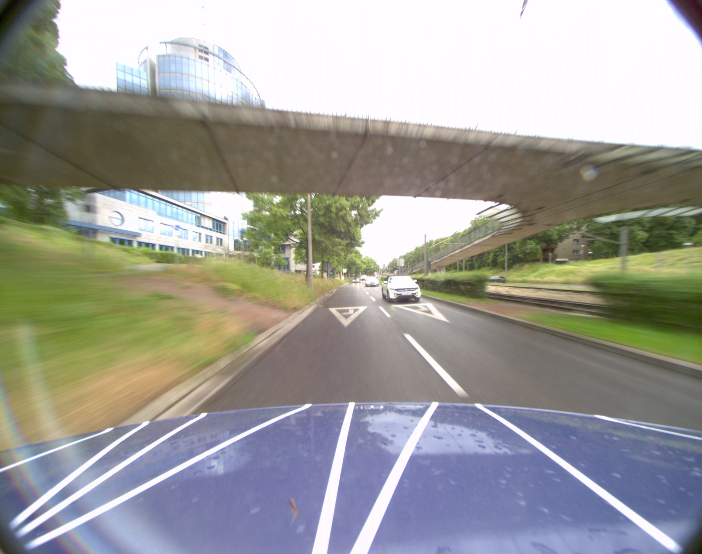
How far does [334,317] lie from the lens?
1017 centimetres

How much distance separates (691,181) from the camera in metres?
10.2

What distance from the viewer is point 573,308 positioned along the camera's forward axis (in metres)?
11.5

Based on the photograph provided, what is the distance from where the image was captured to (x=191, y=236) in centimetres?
4684

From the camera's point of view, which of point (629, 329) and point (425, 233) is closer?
point (629, 329)

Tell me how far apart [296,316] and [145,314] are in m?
5.30

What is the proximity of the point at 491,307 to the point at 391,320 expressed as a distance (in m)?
4.90

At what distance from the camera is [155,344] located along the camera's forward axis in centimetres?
376

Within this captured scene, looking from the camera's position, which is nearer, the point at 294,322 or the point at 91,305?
the point at 91,305

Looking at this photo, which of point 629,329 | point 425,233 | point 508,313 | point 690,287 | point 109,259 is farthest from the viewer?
point 425,233

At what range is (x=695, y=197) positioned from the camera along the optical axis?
1263cm

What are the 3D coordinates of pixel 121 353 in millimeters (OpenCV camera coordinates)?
(-3382, 1080, 3608)

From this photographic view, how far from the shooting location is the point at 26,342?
10.9ft

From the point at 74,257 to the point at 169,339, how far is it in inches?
392

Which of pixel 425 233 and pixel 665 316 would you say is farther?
pixel 425 233

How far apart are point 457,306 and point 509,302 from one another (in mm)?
5455

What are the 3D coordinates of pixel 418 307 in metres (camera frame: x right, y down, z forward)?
(3.14, 1.31, 11.66)

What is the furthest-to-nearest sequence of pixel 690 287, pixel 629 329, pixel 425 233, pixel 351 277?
1. pixel 351 277
2. pixel 425 233
3. pixel 629 329
4. pixel 690 287

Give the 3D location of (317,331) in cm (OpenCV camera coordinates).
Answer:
(-110, 163, 776)

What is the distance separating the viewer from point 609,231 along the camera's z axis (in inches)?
1884

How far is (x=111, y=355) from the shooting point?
11.5 ft

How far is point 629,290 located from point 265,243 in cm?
1621

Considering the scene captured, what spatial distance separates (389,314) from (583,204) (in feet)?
42.5
